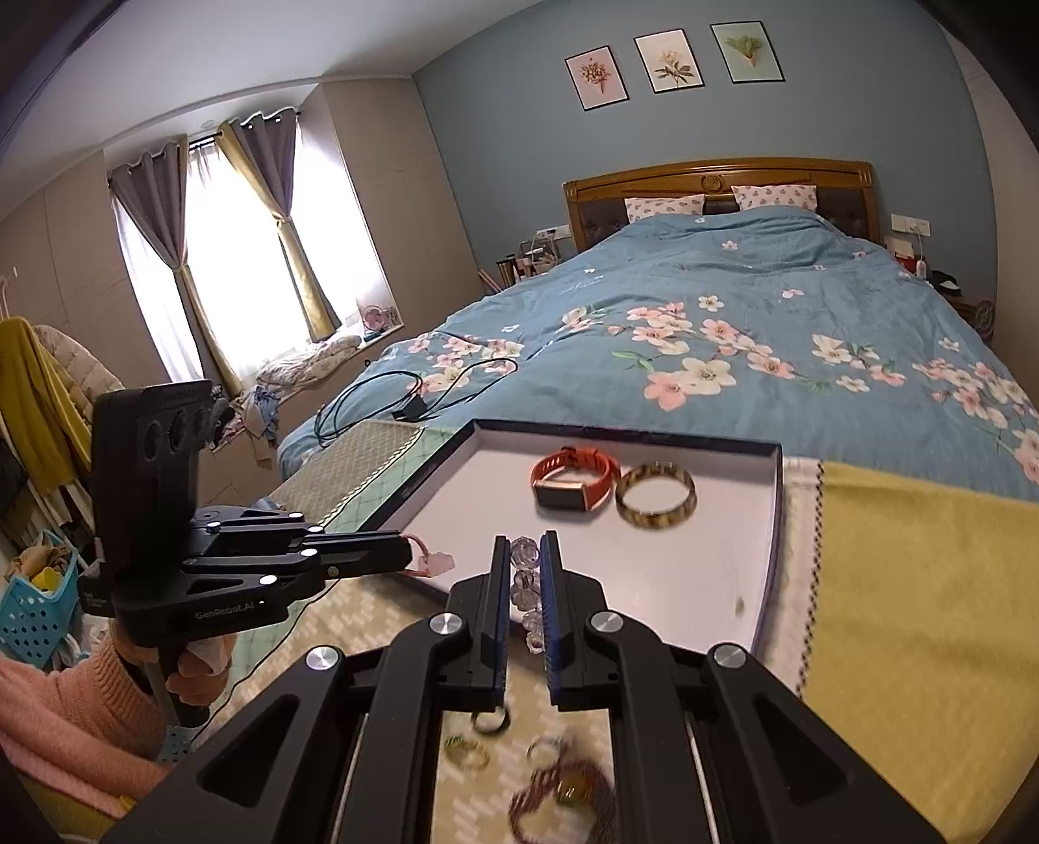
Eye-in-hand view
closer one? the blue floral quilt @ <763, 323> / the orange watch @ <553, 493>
the orange watch
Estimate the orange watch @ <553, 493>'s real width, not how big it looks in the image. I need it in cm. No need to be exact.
7 centimeters
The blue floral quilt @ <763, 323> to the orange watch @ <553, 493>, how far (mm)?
699 millimeters
